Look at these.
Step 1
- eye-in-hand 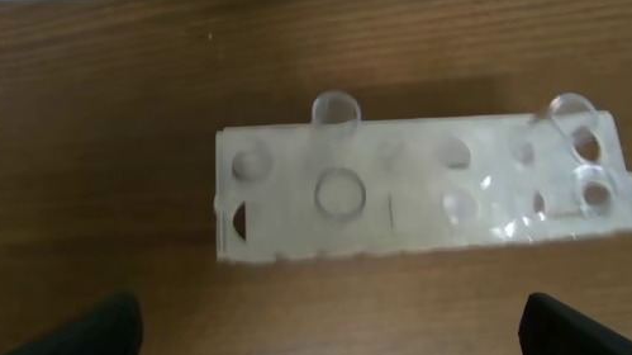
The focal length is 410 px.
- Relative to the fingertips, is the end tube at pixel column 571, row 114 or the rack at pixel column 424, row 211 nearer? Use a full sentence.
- In the comparison of the end tube at pixel column 571, row 114 and the rack at pixel column 424, row 211, the gripper's nearest is the rack.
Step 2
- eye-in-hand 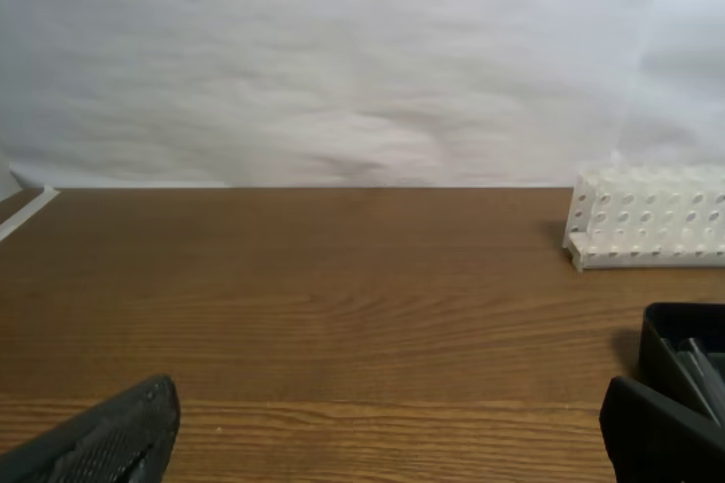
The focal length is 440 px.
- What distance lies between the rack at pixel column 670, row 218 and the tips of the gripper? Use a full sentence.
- The rack at pixel column 670, row 218 sits 44cm from the gripper's fingertips.
